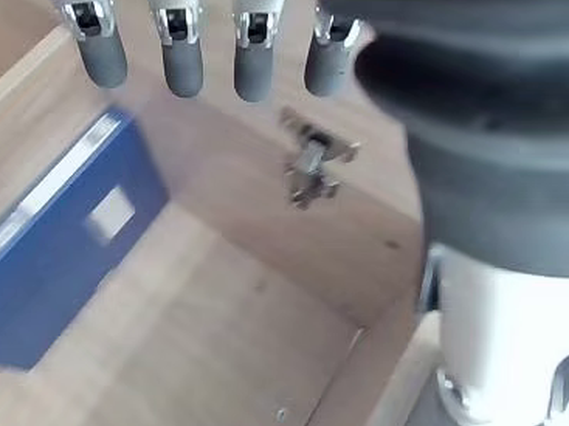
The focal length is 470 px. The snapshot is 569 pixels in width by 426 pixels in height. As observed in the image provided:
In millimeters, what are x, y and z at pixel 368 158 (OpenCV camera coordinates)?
(55, -37, 318)

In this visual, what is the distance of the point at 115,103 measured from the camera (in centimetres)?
42.1

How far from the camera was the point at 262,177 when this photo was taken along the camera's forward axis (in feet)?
1.33

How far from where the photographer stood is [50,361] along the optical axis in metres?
0.54

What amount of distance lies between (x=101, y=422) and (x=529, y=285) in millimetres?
526

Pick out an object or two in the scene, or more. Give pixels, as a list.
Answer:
- blue folder [36,262]

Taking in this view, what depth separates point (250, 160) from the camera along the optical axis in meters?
0.40

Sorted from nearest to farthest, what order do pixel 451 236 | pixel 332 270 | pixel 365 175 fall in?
pixel 451 236
pixel 365 175
pixel 332 270

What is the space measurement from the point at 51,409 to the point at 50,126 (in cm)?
34.1

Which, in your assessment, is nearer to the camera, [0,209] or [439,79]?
[439,79]

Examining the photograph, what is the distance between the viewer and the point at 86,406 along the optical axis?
532mm

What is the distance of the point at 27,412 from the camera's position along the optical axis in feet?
1.71

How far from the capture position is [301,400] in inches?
21.62

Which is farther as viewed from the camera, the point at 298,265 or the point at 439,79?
the point at 298,265

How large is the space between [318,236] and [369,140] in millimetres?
155

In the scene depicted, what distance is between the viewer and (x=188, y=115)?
0.39 m

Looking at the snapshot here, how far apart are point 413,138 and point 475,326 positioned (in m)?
0.08

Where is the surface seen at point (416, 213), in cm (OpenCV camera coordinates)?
(8.9, -0.1, 33.4)
